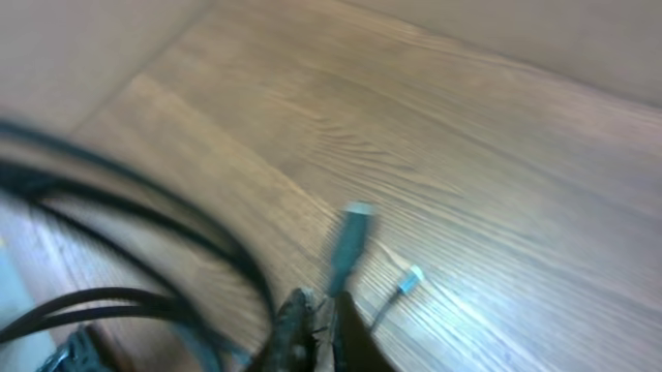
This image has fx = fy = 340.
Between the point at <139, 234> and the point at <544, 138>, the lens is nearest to the point at <544, 138>.
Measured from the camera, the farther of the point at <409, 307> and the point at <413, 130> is the point at <413, 130>.
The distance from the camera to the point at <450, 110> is 20.9 inches.
